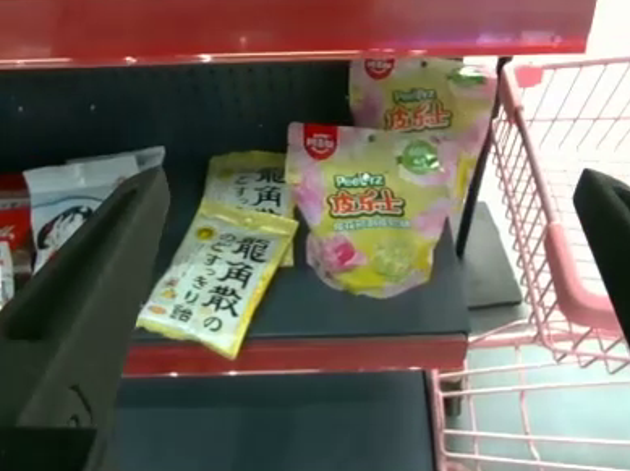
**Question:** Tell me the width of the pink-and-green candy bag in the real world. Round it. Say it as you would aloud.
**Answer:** Sixteen centimetres.

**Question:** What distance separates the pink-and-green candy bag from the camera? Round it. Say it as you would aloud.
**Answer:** Fifty-six centimetres.

